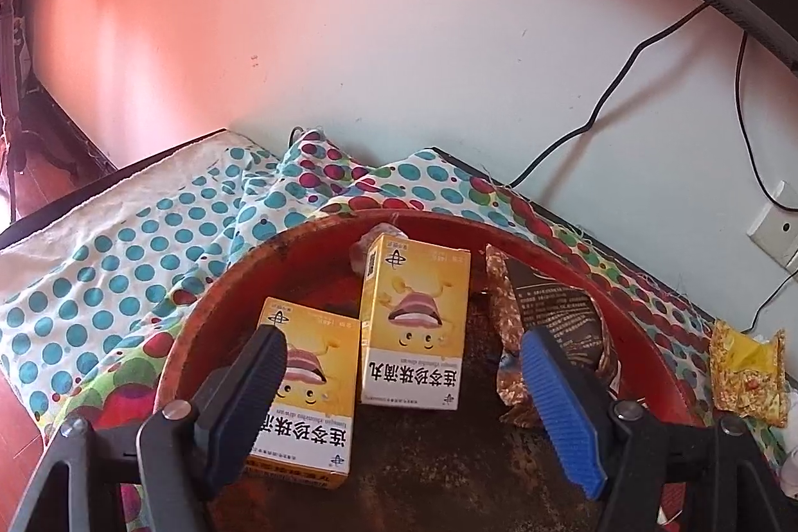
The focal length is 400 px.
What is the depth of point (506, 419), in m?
0.163
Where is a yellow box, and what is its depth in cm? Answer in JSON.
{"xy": [417, 283], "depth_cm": 19.8}
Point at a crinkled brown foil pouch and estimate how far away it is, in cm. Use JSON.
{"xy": [528, 298], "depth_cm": 21.8}
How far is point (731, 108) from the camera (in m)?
0.312
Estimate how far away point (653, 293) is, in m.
0.392
